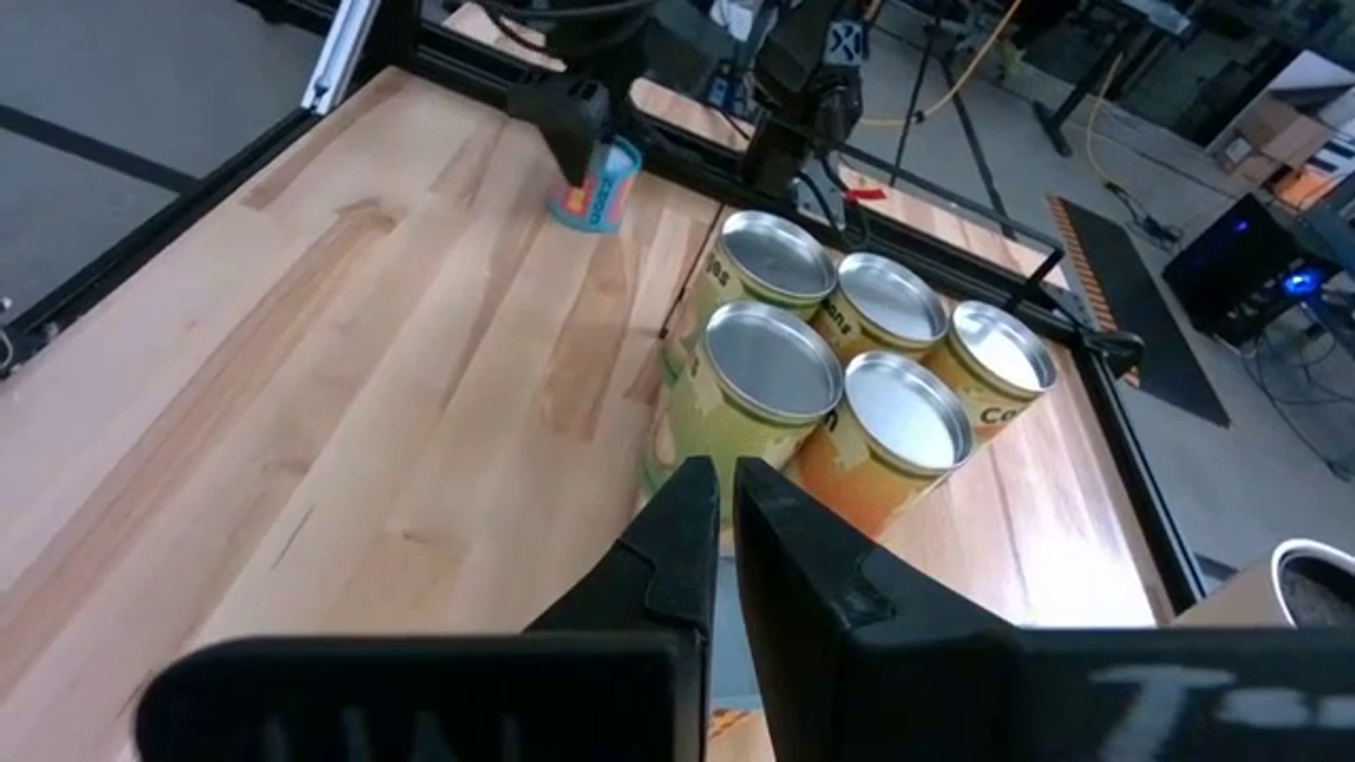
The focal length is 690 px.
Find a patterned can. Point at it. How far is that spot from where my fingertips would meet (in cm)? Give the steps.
Where the fingertips would meet: at (740, 494), depth ≈ 10.9 cm
Patterned can: at (881, 314), depth ≈ 35.8 cm
Forward = object depth − fingertip depth = 35.8 − 10.9 = 24.9 cm
Right of the fingertips ≈ 9.7 cm
Down from the fingertips ≈ -5.1 cm
Total distance = √(forward² + right² + down²) = √(24.9² + 9.7² + (-5.1)²) = 27.2 cm
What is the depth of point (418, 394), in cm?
39.5
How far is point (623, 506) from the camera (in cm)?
39.6
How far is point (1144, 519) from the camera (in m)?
0.557
